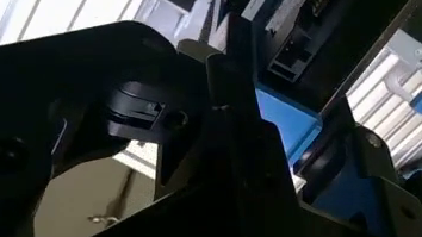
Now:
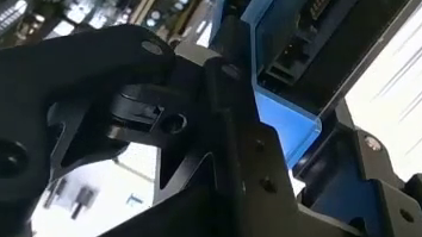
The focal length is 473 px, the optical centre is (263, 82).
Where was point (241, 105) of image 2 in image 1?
on the gripper
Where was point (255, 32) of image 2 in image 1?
moved
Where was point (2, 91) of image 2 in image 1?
on the gripper
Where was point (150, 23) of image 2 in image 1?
out of view
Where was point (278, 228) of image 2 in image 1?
on the gripper
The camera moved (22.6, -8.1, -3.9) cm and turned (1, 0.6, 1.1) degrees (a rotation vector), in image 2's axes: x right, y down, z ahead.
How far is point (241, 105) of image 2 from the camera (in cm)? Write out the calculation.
Same point in image 1: it moves with the camera, so can't triangulate
Depth ≈ 10.1 cm
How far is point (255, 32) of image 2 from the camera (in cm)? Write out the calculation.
Same point in image 1: it moved, so can't triangulate
Depth ≈ 14.5 cm
